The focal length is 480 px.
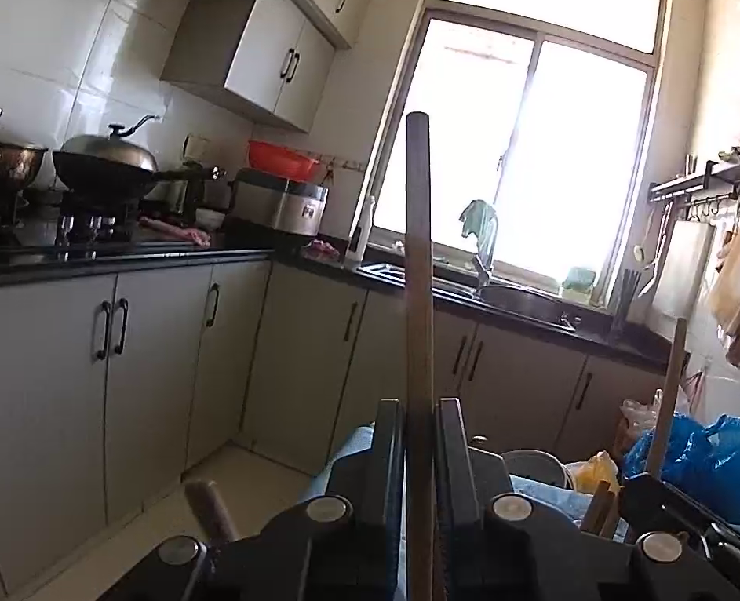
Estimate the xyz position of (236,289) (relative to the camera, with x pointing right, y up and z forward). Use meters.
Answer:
(-0.412, 0.034, 1.450)

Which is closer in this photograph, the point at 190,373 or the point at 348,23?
the point at 190,373

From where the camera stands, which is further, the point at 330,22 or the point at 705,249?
the point at 330,22

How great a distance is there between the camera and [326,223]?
2.13 m

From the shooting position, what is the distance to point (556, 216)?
1969 mm

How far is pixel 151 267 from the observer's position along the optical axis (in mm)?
1030

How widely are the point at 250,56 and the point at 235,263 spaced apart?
0.72 meters

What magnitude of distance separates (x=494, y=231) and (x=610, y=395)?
77.0 cm

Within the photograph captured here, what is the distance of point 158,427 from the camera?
122.4cm

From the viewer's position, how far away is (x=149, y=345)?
43.23 inches

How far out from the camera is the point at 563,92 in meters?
1.91

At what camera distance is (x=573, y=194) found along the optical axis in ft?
6.36

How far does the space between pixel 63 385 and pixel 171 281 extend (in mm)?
390

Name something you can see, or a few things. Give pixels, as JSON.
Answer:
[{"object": "long wooden chopstick", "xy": [418, 267]}]

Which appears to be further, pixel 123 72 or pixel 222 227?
pixel 222 227

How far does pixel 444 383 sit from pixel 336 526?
149.0 cm

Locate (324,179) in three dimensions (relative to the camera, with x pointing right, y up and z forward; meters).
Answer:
(-0.210, 0.541, 2.119)

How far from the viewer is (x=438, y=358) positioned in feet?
5.00
